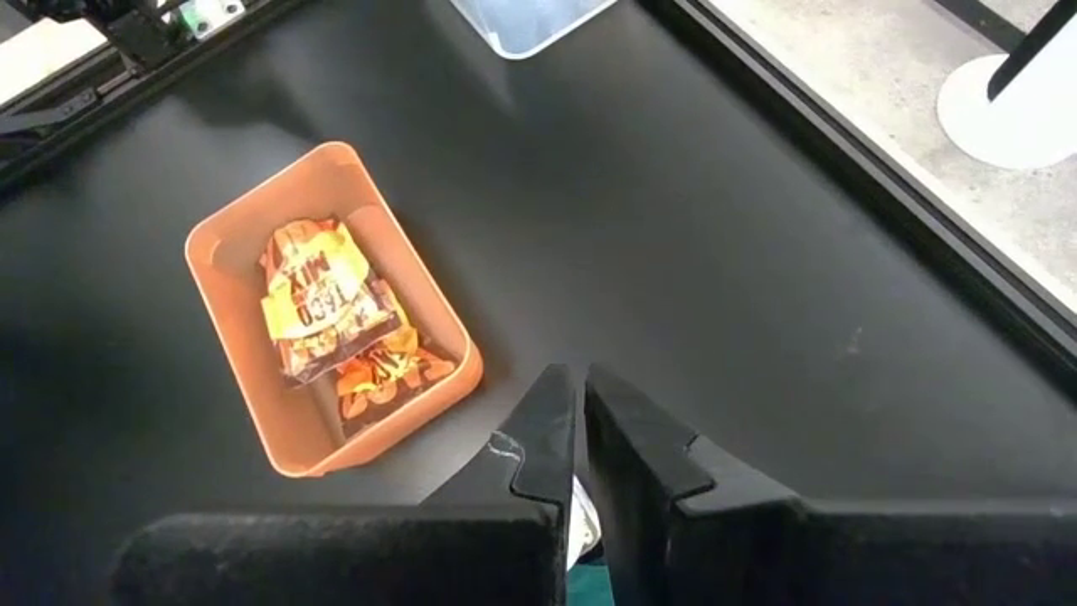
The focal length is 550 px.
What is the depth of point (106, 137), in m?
0.487
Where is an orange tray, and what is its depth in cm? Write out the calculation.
Position in the image: (323, 186)
Endpoints: (234, 372), (418, 257)
Apparent span = sqrt((418 - 234)^2 + (372 - 257)^2) = 217 px
Real span: about 13.5 cm
Distance = focal length * real span / apparent span = 550 * 13.5 / 217 = 34.2 cm
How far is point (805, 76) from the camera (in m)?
0.379
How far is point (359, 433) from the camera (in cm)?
31.5
